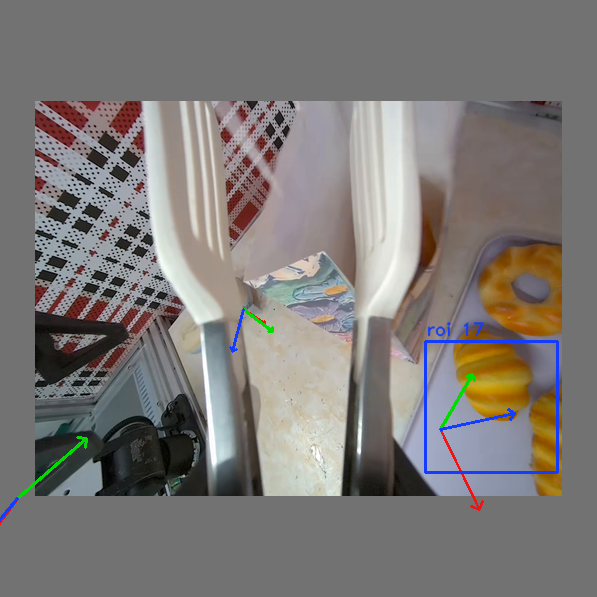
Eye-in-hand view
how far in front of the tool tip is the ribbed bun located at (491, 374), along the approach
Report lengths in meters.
0.126 metres
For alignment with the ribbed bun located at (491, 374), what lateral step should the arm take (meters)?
right: 0.207 metres
